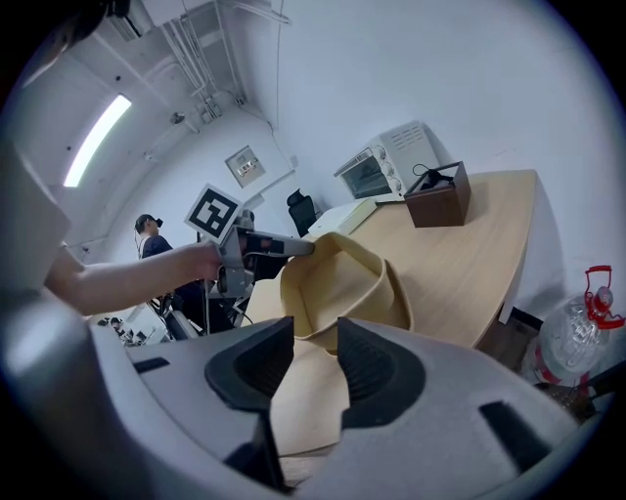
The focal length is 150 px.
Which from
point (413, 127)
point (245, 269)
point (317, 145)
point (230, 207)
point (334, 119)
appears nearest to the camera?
point (230, 207)

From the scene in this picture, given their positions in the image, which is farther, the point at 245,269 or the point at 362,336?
the point at 245,269

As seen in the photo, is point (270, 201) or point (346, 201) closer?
point (346, 201)

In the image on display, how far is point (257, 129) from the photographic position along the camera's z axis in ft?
6.77

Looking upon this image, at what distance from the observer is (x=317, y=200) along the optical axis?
2.46 metres

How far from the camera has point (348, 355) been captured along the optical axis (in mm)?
88

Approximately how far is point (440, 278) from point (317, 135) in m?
1.48

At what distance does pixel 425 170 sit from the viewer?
1.480ft

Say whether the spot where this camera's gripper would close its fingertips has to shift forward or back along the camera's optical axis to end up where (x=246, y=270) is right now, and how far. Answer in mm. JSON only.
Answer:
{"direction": "forward", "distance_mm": 109}

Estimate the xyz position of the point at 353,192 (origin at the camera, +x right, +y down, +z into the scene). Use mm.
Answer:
(233, -303, 817)

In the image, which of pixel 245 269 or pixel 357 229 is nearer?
pixel 245 269

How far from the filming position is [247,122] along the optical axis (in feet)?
6.56

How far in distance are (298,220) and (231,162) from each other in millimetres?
1532

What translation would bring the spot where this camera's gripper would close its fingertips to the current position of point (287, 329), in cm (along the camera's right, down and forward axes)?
(-1.1, 0.4, -1.7)

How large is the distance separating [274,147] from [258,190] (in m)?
0.79

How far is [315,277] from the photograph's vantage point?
0.25 metres

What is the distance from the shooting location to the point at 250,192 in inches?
89.30

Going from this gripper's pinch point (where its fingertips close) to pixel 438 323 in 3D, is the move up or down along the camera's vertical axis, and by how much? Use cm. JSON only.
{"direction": "down", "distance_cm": 5.2}

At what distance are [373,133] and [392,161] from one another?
0.45 meters

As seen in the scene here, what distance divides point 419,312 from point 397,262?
0.14m

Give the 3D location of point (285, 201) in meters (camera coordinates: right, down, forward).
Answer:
(-0.485, -0.737, 2.434)

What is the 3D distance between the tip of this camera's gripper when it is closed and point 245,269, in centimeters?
15.1

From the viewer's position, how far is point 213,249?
0.660 ft

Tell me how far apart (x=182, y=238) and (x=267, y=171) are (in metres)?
1.92

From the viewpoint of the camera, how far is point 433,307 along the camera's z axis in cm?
17.0

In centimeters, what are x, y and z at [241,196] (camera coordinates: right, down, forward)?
(-120.3, -79.9, 224.4)

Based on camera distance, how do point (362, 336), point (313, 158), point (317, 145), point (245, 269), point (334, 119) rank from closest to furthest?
point (362, 336) → point (245, 269) → point (334, 119) → point (317, 145) → point (313, 158)
